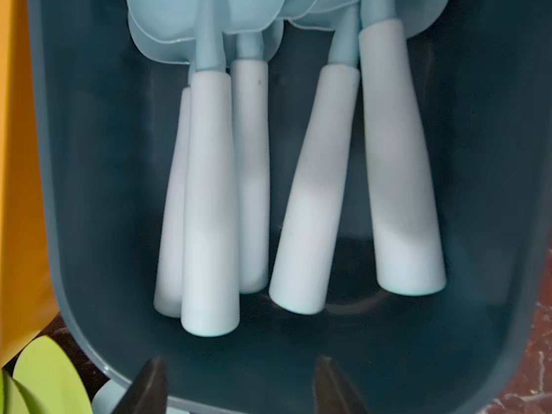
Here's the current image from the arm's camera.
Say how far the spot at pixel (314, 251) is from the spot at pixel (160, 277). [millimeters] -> 75
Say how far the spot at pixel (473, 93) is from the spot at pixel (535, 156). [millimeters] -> 40
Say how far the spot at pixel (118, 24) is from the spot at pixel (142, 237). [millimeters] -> 98
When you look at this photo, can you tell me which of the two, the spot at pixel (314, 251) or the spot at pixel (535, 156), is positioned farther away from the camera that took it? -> spot at pixel (314, 251)
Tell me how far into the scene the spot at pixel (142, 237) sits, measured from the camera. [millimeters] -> 171
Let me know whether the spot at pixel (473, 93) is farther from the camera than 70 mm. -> yes
